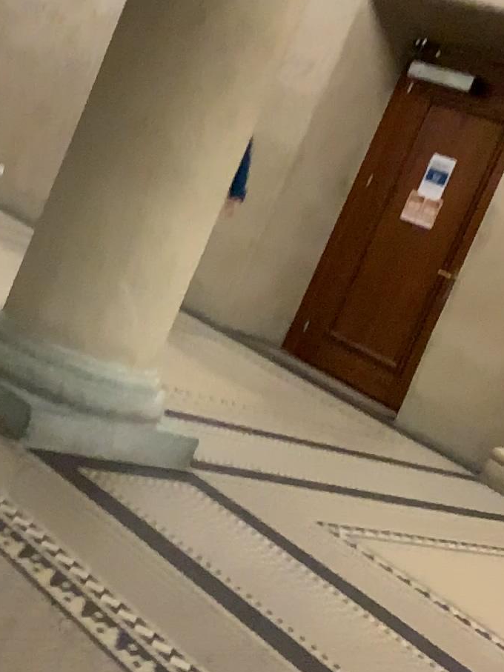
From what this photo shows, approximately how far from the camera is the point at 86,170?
3673mm

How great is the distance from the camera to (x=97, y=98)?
12.2ft

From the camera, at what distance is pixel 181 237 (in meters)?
3.75

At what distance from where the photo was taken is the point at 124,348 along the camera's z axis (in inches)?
147

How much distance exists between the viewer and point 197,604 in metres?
2.73

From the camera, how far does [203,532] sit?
3281 millimetres

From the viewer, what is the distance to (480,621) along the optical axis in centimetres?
364

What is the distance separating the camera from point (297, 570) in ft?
10.8

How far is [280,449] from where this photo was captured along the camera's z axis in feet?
15.4
